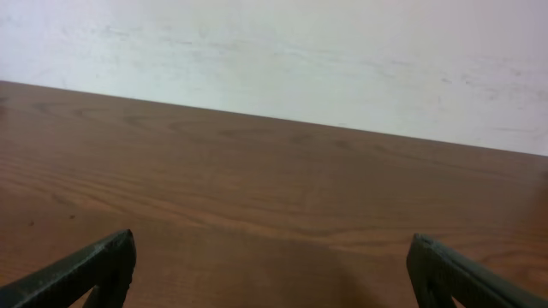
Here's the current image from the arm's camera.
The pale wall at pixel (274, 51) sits 55.2 centimeters from the camera.
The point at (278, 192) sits 39.5 centimeters from the camera.
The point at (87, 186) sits 36.6 centimeters from the camera.
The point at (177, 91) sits 62.1 centimeters from the camera.
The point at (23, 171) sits 37.9 centimeters from the camera.
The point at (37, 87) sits 64.6 centimeters from the camera.
